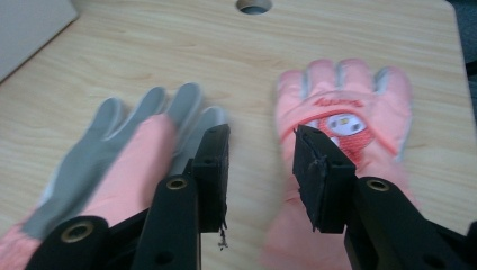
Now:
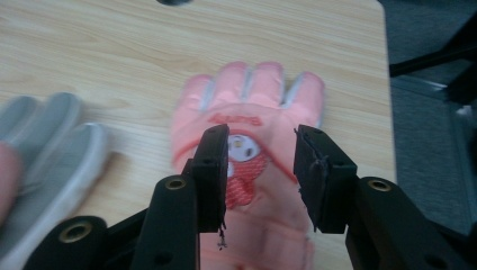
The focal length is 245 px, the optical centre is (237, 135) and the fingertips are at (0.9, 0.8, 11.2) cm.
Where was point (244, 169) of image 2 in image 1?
[351, 141]
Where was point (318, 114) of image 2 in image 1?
[409, 100]
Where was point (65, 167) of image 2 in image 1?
[196, 139]
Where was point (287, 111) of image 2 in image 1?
[382, 97]
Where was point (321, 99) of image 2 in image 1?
[409, 88]
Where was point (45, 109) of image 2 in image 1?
[175, 96]
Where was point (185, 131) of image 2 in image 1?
[292, 113]
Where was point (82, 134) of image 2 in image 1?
[208, 114]
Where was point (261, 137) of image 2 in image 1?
[365, 116]
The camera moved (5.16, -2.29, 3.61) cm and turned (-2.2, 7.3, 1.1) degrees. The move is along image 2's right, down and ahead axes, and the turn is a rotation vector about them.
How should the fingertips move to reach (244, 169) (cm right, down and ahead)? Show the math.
In image 1: (351, 141)
Lens distortion: small
With the camera's turn undone = (351, 141) rotated by (2.2, -7.3, -1.1) degrees = (315, 130)
Disparity in x = 315 − 244 = 71 px
Pixels from centre = 315 − 237 = 78 px
Depth = (focal length × move right − pixels from centre × move ahead) / disparity = (245 × 5.16 − 78 × 3.61) / 71 = (1264.2 − 281.58) / 71 = 982.62 / 71 = 13.8 cm
Right of the camera = (x − centre x) × depth / focal length = (244 − 237) × 13.8 / 245 = 0.4 cm
Down from the camera = (y − centre y) × depth / focal length = (169 − 135) × 13.8 / 245 = 1.9 cm
From the fingertips = (right, down, depth) − fingertips = (0.4, 1.9, 13.8) − (0.9, 0.8, 11.2) = (-0.5, 1.1, 2.6) cm
Between the fingers? no
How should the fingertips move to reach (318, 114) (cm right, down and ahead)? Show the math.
In image 1: (409, 100)
Lens distortion: small
With the camera's turn undone = (409, 100) rotated by (2.2, -7.3, -1.1) degrees = (366, 91)
Disparity in x = 366 − 318 = 48 px
Pixels from centre = 366 − 237 = 129 px
Depth = (focal length × move right − pixels from centre × move ahead) / disparity = (245 × 5.16 − 129 × 3.61) / 48 = (1264.2 − 465.69) / 48 = 798.51 / 48 = 16.6 cm
Right of the camera = (x − centre x) × depth / focal length = (318 − 237) × 16.6 / 245 = 5.5 cm
Down from the camera = (y − centre y) × depth / focal length = (114 − 135) × 16.6 / 245 = -1.4 cm
From the fingertips = (right, down, depth) − fingertips = (5.5, -1.4, 16.6) − (0.9, 0.8, 11.2) = (4.6, -2.2, 5.4) cm
Between the fingers? no
